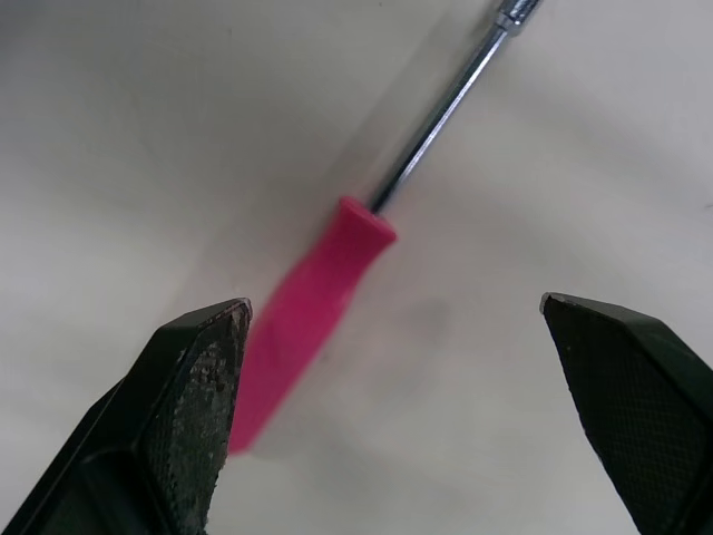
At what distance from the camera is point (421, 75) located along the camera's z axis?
0.375 ft

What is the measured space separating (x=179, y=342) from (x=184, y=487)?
2.1cm

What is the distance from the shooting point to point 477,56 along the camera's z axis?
0.112 meters

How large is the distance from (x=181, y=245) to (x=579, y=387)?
4.34 inches

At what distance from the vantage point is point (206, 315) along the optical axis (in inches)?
3.23

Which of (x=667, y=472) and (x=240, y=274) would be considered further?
(x=240, y=274)

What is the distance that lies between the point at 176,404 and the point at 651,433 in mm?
71

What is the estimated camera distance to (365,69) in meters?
0.114

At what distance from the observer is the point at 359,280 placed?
0.132 metres

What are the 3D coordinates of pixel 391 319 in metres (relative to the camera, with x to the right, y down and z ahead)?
(0.009, 0.016, 0.137)

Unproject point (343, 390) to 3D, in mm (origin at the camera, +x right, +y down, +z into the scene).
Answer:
(-6, 41, 146)

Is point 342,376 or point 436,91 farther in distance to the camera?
point 342,376

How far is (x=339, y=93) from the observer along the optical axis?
11.6cm

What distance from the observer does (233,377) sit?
0.089 meters

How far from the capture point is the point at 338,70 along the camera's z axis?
4.49 inches

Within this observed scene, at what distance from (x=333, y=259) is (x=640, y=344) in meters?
0.080
